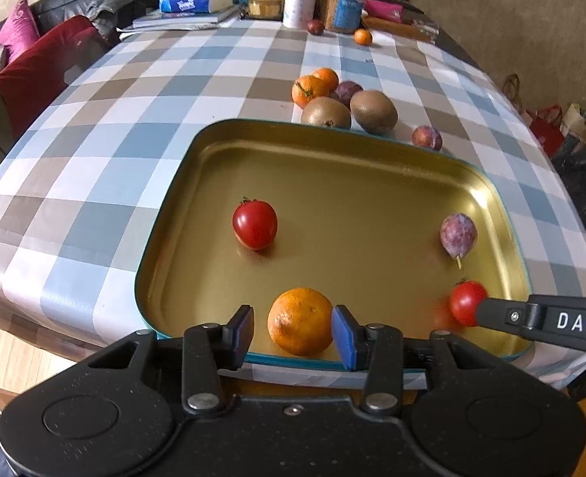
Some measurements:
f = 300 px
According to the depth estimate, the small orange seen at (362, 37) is 50.3 centimetres from the camera.
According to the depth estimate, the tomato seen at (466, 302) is 19.7 centimetres from the camera.
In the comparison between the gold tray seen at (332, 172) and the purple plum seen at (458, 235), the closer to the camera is the purple plum.
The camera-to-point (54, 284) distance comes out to 19.7 centimetres.
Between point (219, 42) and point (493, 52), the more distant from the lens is point (493, 52).
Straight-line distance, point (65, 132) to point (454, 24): 193.9 centimetres.
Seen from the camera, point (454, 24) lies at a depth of 125.6 centimetres.
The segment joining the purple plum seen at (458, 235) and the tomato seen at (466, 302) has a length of 6.2 centimetres.
